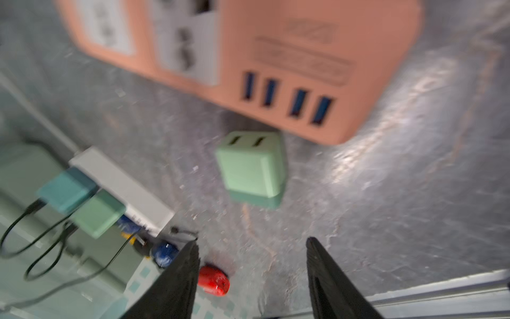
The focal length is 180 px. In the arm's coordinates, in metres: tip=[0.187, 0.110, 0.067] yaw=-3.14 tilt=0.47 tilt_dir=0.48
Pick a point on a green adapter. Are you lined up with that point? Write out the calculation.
Green adapter: pixel (252, 168)
Going straight down, the gripper lands at: (273, 203)
Offset right in the image ≈ -0.017 m
Offset up in the image ≈ 0.021 m
Image right, in the arm's axes = (cos(yaw), sin(yaw)) = (cos(-3.14), sin(-3.14)) = (-1.000, -0.002)
Image up, in the arm's axes = (-sin(yaw), cos(yaw)) = (0.002, -1.000)
Move = offset right × image right + offset up × image up = -0.017 × (-1.000, -0.002) + 0.021 × (0.002, -1.000) = (0.017, -0.021) m
Target = tip + move = (0.187, 0.110) + (0.017, -0.021) = (0.204, 0.089) m
Distance to move = √(0.017² + (-0.021)²) = 0.027 m
Lined up (within 0.02 m)? 0.027 ≥ 0.02, so no
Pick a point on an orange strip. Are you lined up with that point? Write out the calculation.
Orange strip: pixel (275, 55)
Going straight down, the gripper lands at: (273, 203)
Offset right in the image ≈ -0.006 m
Offset up in the image ≈ 0.084 m
Image right, in the arm's axes = (cos(yaw), sin(yaw)) = (cos(-3.14), sin(-3.14)) = (-1.000, -0.002)
Image up, in the arm's axes = (-sin(yaw), cos(yaw)) = (0.002, -1.000)
Move = offset right × image right + offset up × image up = -0.006 × (-1.000, -0.002) + 0.084 × (0.002, -1.000) = (0.006, -0.084) m
Target = tip + move = (0.187, 0.110) + (0.006, -0.084) = (0.193, 0.026) m
Distance to move = √(0.006² + (-0.084)²) = 0.084 m
Lined up (within 0.02 m)? 0.084 ≥ 0.02, so no
